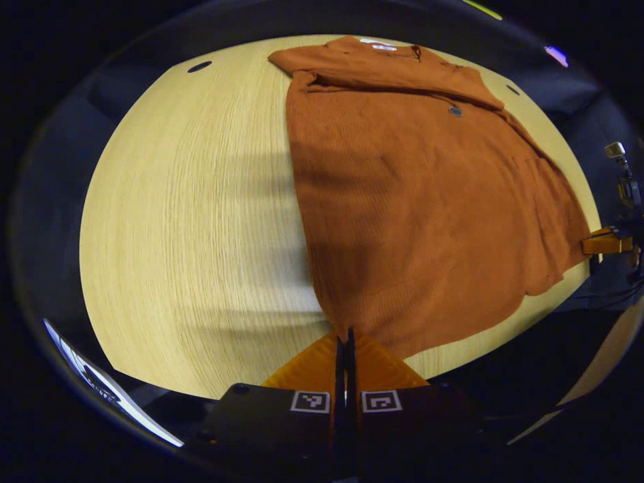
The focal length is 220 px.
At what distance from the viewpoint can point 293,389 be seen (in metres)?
0.08

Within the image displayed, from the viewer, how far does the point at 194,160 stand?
0.598 ft

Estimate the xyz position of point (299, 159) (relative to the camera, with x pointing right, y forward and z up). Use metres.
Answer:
(-0.022, 0.185, 0.084)

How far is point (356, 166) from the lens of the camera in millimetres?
184

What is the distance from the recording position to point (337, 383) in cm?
7.9

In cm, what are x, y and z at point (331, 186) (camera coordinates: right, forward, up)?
(0.7, 18.3, 5.4)

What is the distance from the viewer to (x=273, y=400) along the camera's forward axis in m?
0.06

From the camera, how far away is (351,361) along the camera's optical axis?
99 mm

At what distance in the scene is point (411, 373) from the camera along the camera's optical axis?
0.08 meters

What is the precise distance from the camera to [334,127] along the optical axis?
0.19m
